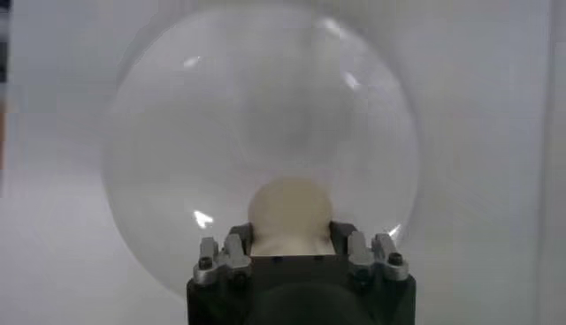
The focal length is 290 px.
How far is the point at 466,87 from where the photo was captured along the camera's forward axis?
348 millimetres

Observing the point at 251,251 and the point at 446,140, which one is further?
the point at 446,140

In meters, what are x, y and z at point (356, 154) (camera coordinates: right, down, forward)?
(0.081, -0.013, 0.335)

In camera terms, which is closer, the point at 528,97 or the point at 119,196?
the point at 119,196

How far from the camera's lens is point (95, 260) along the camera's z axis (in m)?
0.313

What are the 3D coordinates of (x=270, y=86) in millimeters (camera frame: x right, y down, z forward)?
(-18, -88, 326)

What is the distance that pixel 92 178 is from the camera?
313mm

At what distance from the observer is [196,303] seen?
139 mm

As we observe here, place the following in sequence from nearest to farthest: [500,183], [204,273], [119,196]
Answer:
[204,273], [119,196], [500,183]

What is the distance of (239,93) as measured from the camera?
32.3cm

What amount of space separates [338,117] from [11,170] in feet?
1.161

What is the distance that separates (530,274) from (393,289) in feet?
1.077

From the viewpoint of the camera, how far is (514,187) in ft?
1.161

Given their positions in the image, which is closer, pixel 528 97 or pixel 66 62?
pixel 66 62

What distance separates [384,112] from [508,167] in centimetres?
17.1

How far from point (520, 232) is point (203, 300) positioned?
15.41 inches

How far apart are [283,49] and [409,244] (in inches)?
10.47

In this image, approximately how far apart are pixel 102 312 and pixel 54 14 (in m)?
0.323

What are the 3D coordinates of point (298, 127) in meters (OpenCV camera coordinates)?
(0.014, -0.043, 0.330)

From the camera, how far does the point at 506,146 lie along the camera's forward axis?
35.2 cm

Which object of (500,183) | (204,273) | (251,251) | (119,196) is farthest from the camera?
(500,183)

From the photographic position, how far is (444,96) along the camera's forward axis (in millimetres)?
346

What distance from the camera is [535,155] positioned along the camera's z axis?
35.5 centimetres
